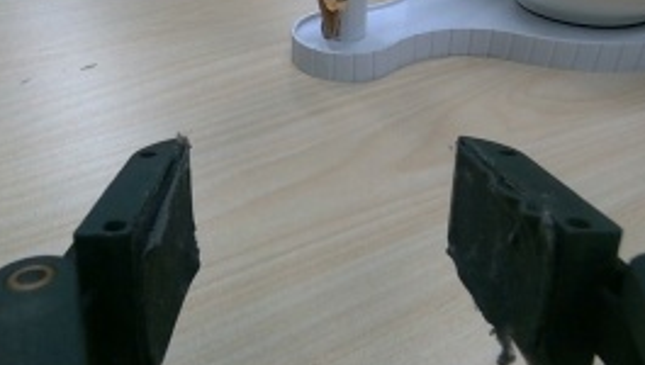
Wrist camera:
(1) Taking the surface at column 278, row 319 as the closer one, how much farther is the surface at column 585, row 96? Round it.
Solution: 10 centimeters
(2) For this image, determine the depth of the surface at column 441, row 341. Round it.
Solution: 15 centimeters
(3) Tell me the distance from the viewpoint to the surface at column 551, row 20. Round it.
Solution: 28 centimeters
(4) Work out how far the surface at column 81, row 79 is from the surface at column 278, row 319. Round it.
Solution: 18 centimeters
(5) Estimate how far from the lens the surface at column 81, row 79 is. Round it.
Solution: 26 centimeters
(6) Tell me if the surface at column 395, row 237 is nearer to the camera than 10 centimeters.
Solution: no
